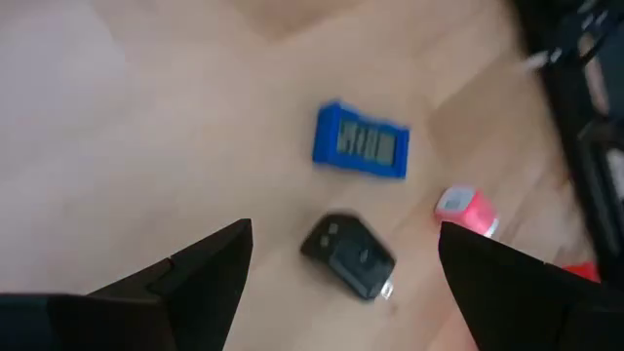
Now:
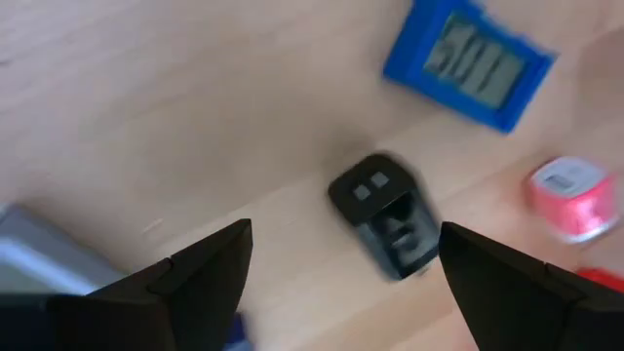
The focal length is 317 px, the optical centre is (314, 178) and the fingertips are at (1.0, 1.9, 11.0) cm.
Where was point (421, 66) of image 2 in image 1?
[335, 150]
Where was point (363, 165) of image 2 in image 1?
[321, 223]
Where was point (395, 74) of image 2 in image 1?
[321, 158]
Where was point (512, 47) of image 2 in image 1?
[383, 129]
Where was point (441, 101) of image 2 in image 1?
[355, 168]
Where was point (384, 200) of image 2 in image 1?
[341, 239]
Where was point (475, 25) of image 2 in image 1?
[356, 121]
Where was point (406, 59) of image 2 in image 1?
[324, 148]
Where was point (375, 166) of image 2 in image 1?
[329, 220]
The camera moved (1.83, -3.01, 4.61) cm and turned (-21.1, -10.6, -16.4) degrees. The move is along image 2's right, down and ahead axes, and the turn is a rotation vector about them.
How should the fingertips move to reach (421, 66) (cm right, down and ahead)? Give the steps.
In image 1: (335, 150)
Lens distortion: small
Corrected for the turn = (335, 150) rotated by (21.1, 10.6, 16.4) degrees = (427, 38)
Parallax in y = 38 − 66 = -28 px
Pixels from centre = 38 − 178 = -140 px
Depth = (focal length × move down − pixels from centre × move ahead) / parallax = (317 × (-3.01) − (-140) × 4.61) / (-28) = (-954.17 − (-645.4)) / (-28) = -308.77 / (-28) = 11.0 cm
Right of the camera = (x − centre x) × depth / focal length = (421 − 314) × 11.0 / 317 = 3.7 cm
Down from the camera = (y − centre y) × depth / focal length = (66 − 178) × 11.0 / 317 = -3.9 cm
Offset = (right, down, depth) − fingertips = (3.7, -3.9, 11.0) − (1.0, 1.9, 11.0) = (2.7, -5.8, 0.0) cm
If I closed now, would that point be between the fingertips? no
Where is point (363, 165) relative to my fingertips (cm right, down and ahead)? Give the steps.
In image 1: (321, 223)
Lens distortion: small
Corrected for the turn = (321, 223) rotated by (21.1, 10.6, 16.4) degrees = (385, 115)
Parallax in y = 115 − 165 = -50 px
Pixels from centre = 115 − 178 = -63 px
Depth = (focal length × move down − pixels from centre × move ahead) / parallax = (317 × (-3.01) − (-63) × 4.61) / (-50) = (-954.17 − (-290.43)) / (-50) = -663.74 / (-50) = 13.3 cm
Right of the camera = (x − centre x) × depth / focal length = (363 − 314) × 13.3 / 317 = 2.1 cm
Down from the camera = (y − centre y) × depth / focal length = (165 − 178) × 13.3 / 317 = -0.5 cm
Offset = (right, down, depth) − fingertips = (2.1, -0.5, 13.3) − (1.0, 1.9, 11.0) = (1.1, -2.4, 2.3) cm
If I closed now, would that point be between the fingertips? no
